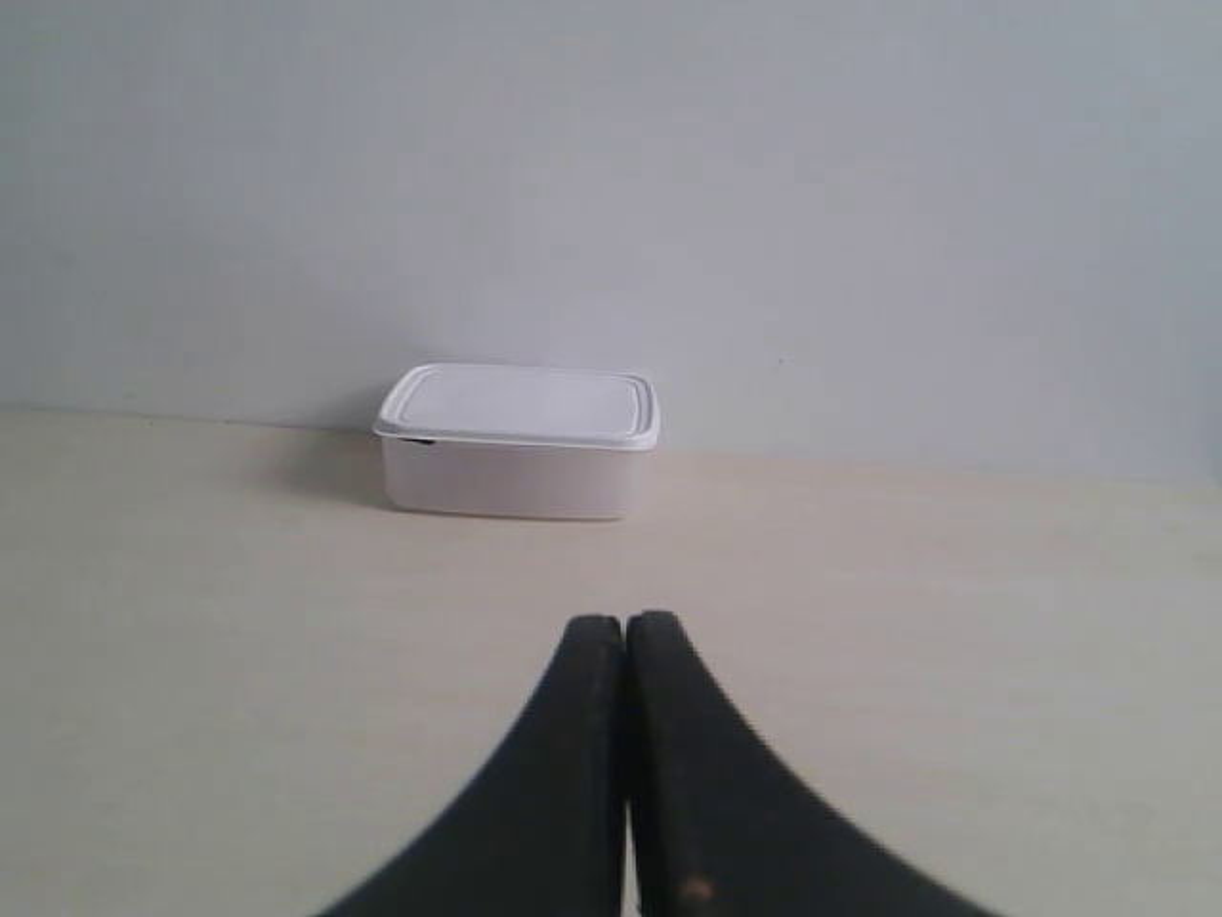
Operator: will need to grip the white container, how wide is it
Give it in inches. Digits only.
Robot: 7.0
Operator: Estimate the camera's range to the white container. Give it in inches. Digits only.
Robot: 23.7
